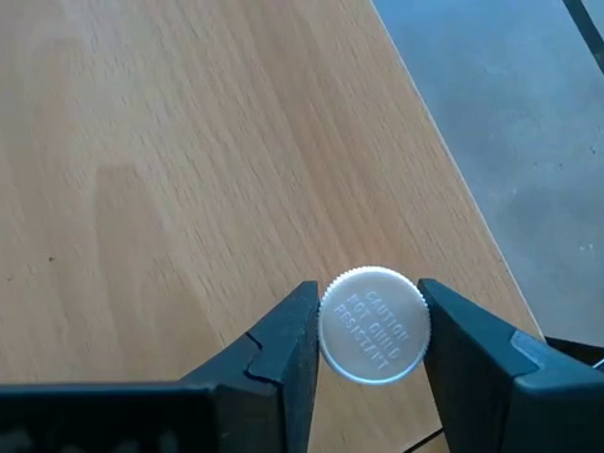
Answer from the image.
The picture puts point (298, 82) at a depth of 169 millimetres.
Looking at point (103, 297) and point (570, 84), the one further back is point (570, 84).
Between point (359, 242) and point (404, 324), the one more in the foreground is point (404, 324).
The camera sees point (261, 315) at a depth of 154 millimetres.
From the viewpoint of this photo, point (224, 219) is 157 millimetres away.
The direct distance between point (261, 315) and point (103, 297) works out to 54 millimetres.
